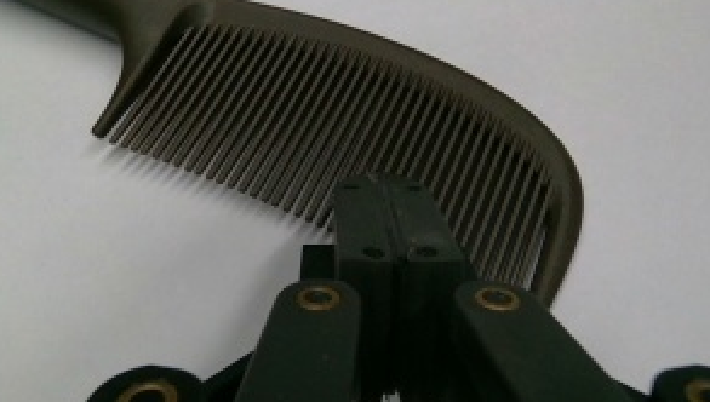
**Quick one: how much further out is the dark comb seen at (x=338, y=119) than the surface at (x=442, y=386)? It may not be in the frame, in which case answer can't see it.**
By about 1.7 inches.

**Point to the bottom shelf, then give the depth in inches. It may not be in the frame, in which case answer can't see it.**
can't see it

